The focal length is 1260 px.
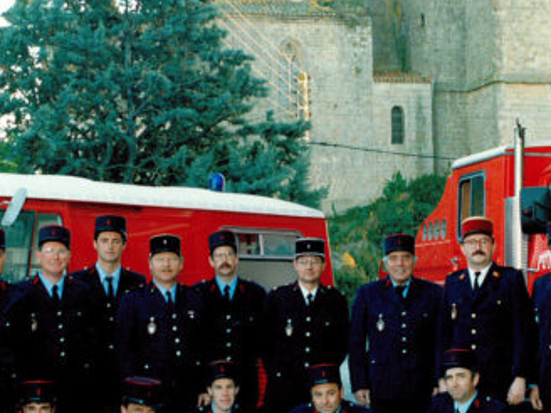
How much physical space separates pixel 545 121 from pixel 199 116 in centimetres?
3149

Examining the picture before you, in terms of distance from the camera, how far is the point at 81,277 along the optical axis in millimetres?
8366

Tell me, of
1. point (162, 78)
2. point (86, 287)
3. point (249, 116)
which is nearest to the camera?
point (86, 287)

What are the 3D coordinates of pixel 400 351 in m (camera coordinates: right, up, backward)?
(0.81, -0.93, -8.18)

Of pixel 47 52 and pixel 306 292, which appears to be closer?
pixel 306 292

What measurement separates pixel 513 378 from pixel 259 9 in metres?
44.9

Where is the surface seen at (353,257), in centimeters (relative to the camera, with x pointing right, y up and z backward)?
(223, -146, -3617)

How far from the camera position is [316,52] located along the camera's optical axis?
172 ft

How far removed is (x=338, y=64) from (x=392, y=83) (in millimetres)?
3113

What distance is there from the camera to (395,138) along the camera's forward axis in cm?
5448

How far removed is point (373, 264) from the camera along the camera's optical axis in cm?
3620

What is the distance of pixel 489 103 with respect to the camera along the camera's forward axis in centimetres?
5323

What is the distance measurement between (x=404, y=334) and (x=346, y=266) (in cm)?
2450

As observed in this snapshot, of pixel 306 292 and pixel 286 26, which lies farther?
pixel 286 26

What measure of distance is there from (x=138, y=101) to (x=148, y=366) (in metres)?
17.6

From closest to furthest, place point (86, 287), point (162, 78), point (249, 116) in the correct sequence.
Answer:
point (86, 287) → point (162, 78) → point (249, 116)

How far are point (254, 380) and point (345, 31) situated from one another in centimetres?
4500

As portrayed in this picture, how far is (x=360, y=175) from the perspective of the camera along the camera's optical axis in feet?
175

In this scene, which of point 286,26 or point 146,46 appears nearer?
point 146,46

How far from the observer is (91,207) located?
962 centimetres

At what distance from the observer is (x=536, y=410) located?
300 inches

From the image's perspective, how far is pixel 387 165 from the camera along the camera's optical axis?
5349 centimetres

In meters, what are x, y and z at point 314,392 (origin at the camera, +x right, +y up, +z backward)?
(0.24, -1.11, -7.65)
